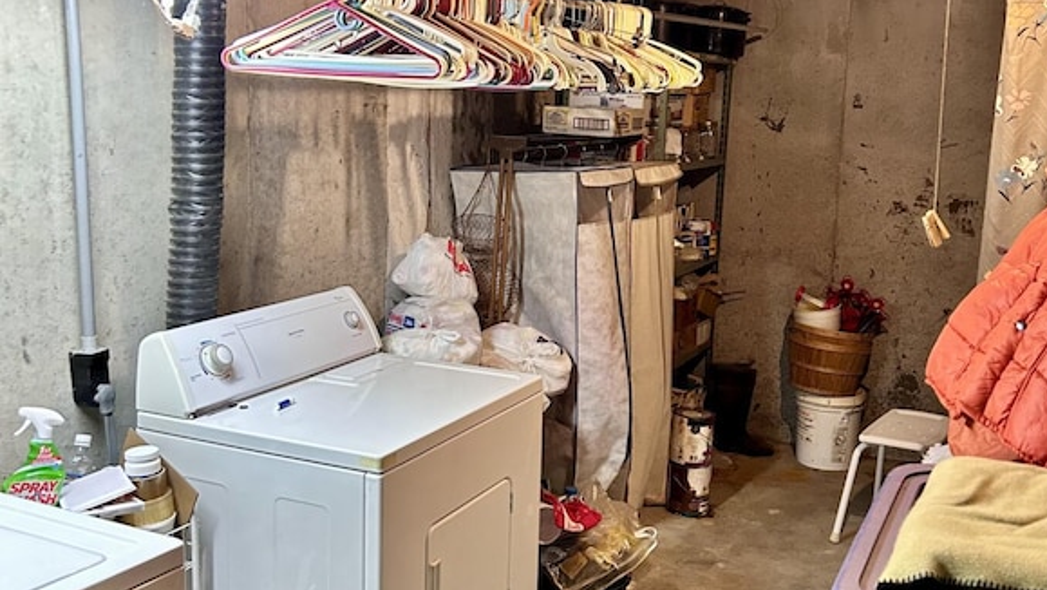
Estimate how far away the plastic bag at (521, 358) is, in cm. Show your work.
Edges: (481, 333), (570, 380)
True span ≈ 34.7 cm
Span in pixels = √((570 - 481)² + (380 - 333)²) = 101 px
Focal length ≈ 1060 px
Distance = focal length × true span / span in pixels = 1060 × 34.7 / 101 = 364.2 cm
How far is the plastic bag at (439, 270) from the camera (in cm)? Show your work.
Edges: (390, 277), (475, 277)
True span ≈ 28.5 cm
Span in pixels = 475 - 390 = 85 px
Distance = focal length × true span / span in pixels = 1060 × 28.5 / 85 = 355.4 cm
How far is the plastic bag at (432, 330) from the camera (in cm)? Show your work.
Edges: (384, 328), (482, 335)
True span ≈ 31.6 cm
Span in pixels = √((482 - 384)² + (335 - 328)²) = 98 px
Distance = focal length × true span / span in pixels = 1060 × 31.6 / 98 = 341.8 cm
